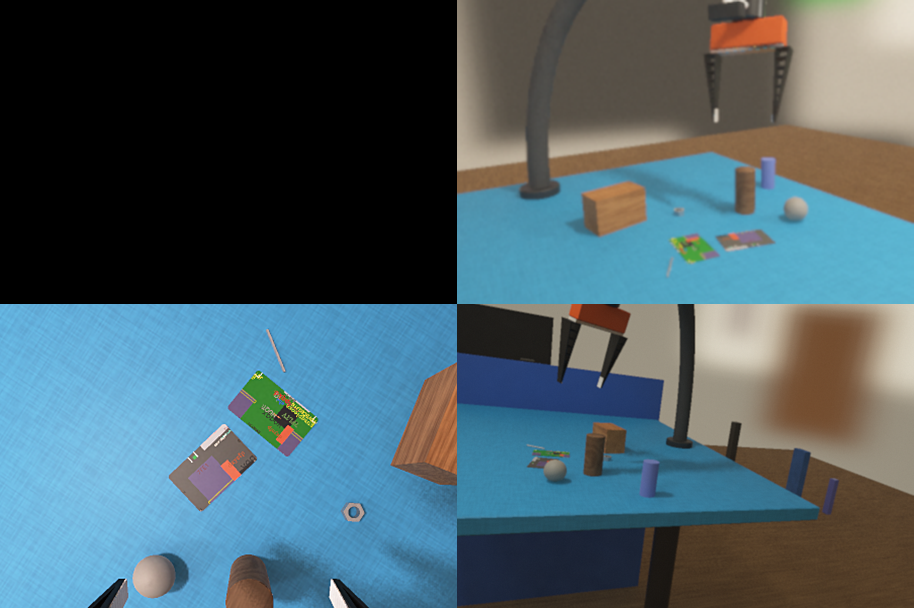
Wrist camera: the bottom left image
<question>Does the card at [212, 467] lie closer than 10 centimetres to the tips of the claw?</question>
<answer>No</answer>
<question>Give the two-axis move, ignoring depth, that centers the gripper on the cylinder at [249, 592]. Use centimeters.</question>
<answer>right: 1.5, down: 6.1</answer>
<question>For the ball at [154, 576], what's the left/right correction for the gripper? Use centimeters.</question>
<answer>left: 7.4</answer>
